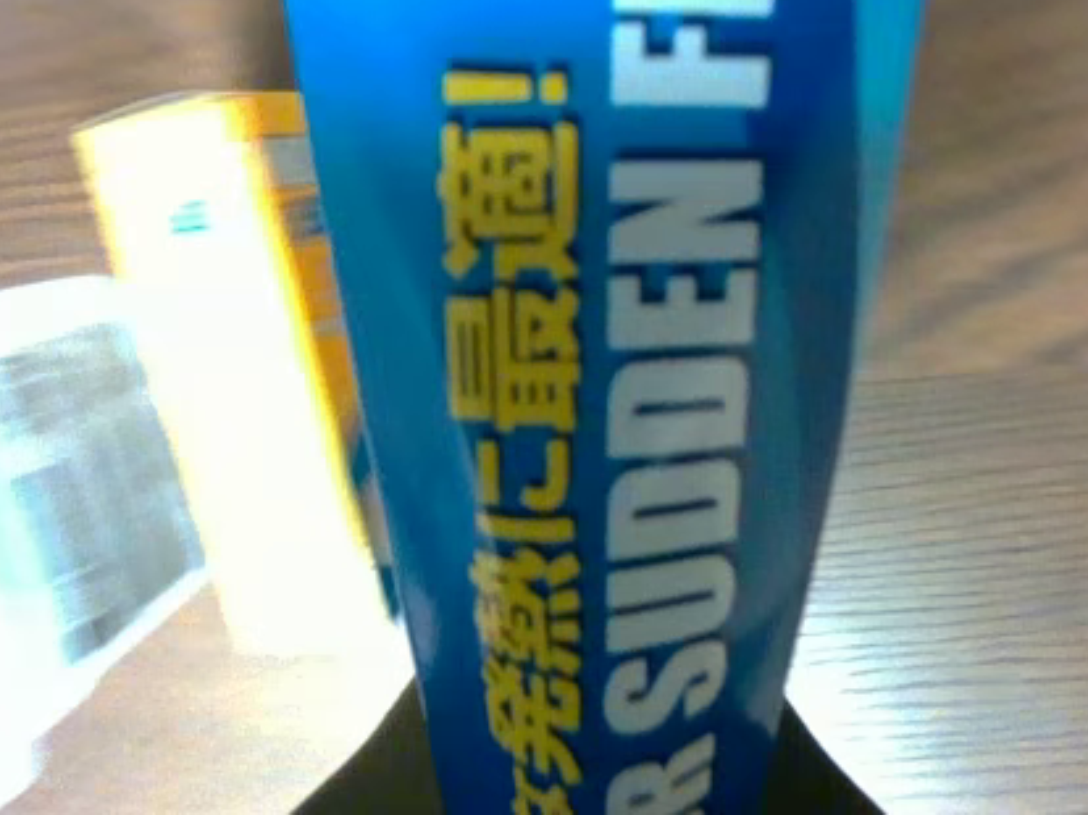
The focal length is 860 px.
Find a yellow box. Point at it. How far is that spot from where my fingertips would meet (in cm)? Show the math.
Where the fingertips would meet: pixel (589, 651), depth ≈ 9.5 cm
Yellow box: pixel (193, 159), depth ≈ 19.9 cm
Forward = object depth - fingertip depth = 19.9 - 9.5 = 10.4 cm
Right of the fingertips ≈ -9.3 cm
Down from the fingertips ≈ -7.7 cm
Total distance = √(forward² + right² + down²) = √(10.4² + (-9.3)² + (-7.7)²) = 15.9 cm
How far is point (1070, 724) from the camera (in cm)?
24.5
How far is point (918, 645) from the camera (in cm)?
25.0
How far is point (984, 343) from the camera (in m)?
0.22
